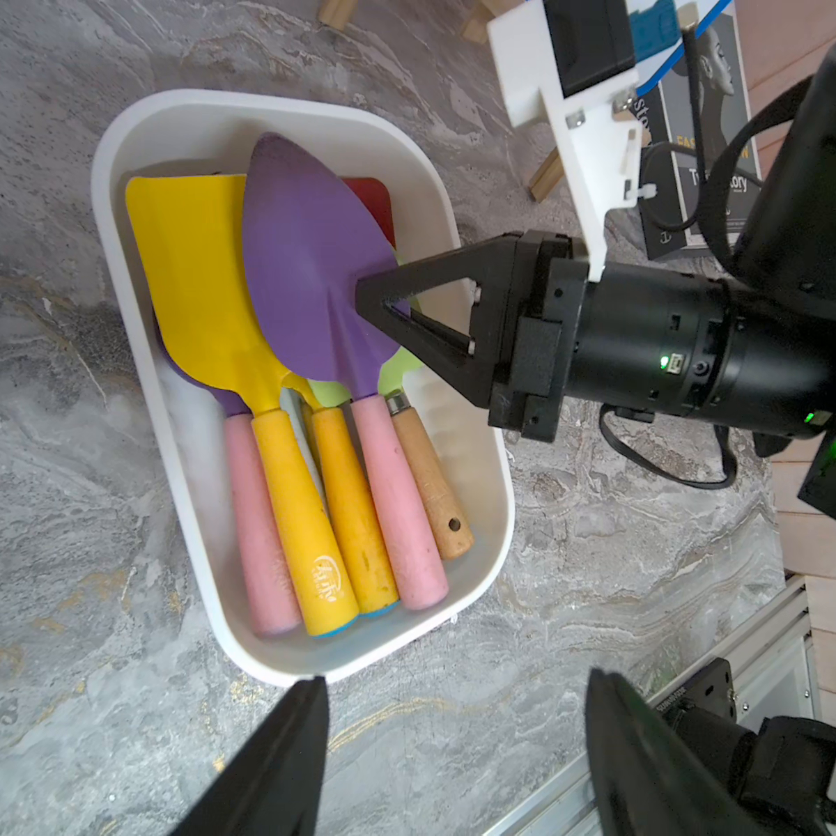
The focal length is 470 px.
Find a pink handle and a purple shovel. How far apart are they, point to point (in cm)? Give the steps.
Pink handle: pixel (411, 547), depth ≈ 23.4 cm
Purple shovel: pixel (313, 239), depth ≈ 19.7 cm
Offset across the image ≈ 13.5 cm
Depth offset = 23.4 − 19.7 = 3.7 cm
Straight-line distance = √(offset across the image² + depth offset²) = √(13.5² + 3.7²) = 14.0 cm
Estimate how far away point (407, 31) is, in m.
0.323
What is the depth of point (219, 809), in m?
0.062
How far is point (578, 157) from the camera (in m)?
0.146
